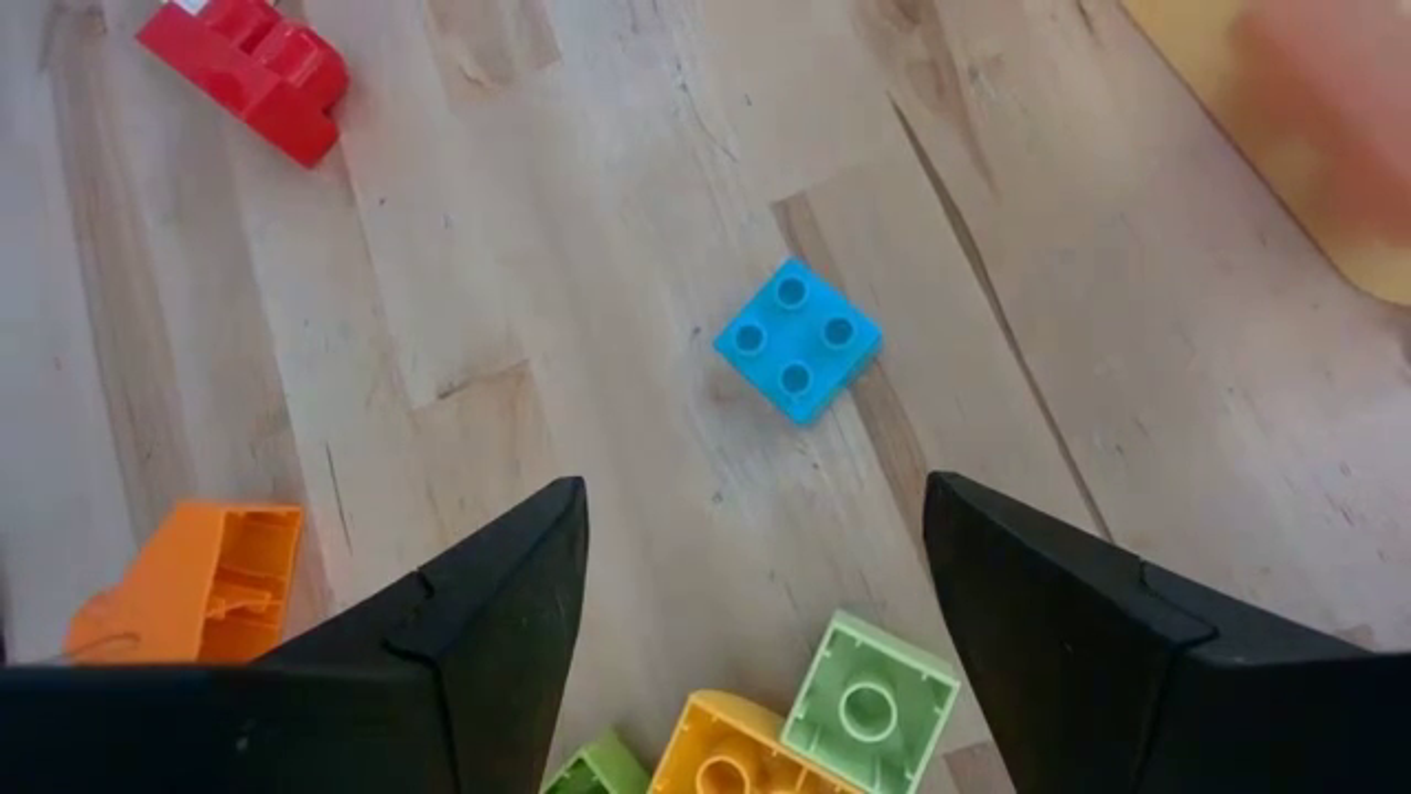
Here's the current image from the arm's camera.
[request] If this image loads line by line from the bottom up, which of the blue block near 801,342 or the orange block near 192,607 appears on screen first?
[reply] the orange block
[request] If this image were rotated a full 360 degrees, on which side of the green block near 869,715 would the orange block near 192,607 be, right or left?
[reply] left
[request] Told to pick the object farther left in the photo, which should the robot choose: the orange block near 192,607 or the blue block near 801,342?
[reply] the orange block
[request] If detections are sorted by top-left-origin y in descending order, which comes first, the green block near 869,715 or the blue block near 801,342?
[reply] the green block
